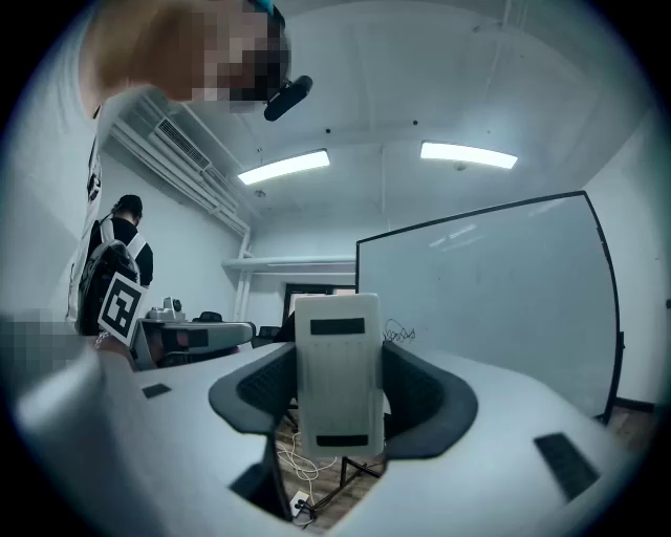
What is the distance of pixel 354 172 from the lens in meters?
2.197

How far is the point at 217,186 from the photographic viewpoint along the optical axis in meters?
1.963

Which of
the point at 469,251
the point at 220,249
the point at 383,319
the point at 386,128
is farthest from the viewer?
the point at 220,249

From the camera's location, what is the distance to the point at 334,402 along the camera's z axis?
7.6 centimetres

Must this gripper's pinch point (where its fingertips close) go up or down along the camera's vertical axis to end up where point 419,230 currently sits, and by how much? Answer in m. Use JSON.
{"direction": "up", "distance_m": 0.233}

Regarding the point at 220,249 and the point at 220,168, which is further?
the point at 220,249

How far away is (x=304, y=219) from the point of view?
2971 mm

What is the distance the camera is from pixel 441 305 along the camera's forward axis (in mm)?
560

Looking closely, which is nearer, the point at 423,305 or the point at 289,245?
the point at 423,305

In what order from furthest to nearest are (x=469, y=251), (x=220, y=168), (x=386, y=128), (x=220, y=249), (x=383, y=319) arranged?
(x=220, y=249) > (x=220, y=168) > (x=386, y=128) > (x=383, y=319) > (x=469, y=251)

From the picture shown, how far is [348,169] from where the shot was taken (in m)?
2.149

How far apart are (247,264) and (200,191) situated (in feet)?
4.511

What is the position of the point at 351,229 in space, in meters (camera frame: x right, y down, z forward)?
(0.217, -0.698, 2.782)

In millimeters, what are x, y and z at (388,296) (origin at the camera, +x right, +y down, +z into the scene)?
(229, 132, 722)

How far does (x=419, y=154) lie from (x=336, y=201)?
173.7 cm

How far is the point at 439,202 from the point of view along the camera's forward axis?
256.5cm

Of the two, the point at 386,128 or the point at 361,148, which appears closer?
the point at 386,128

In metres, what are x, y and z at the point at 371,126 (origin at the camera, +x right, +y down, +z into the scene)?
(0.387, -1.717, 1.523)

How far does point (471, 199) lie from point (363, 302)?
3.535 meters

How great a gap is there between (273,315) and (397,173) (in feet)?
10.251

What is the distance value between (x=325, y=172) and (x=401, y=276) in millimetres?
2198

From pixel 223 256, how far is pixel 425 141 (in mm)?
3450

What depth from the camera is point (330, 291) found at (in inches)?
112.91

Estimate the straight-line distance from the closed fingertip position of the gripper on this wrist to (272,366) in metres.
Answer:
0.050

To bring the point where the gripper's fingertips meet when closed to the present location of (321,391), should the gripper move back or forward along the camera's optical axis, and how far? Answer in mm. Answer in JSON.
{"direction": "back", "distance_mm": 28}

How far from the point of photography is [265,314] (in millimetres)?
2666

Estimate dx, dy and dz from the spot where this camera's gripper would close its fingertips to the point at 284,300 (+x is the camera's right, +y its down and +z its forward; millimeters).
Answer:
(-1039, 563, 2792)
